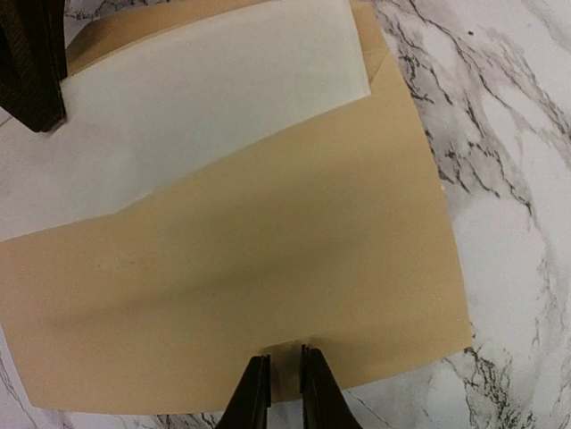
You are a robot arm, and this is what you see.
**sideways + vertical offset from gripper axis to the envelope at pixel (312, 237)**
right: 1.0cm; up: 3.9cm

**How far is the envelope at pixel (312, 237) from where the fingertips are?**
4.5cm

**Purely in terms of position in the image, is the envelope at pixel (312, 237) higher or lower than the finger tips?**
higher

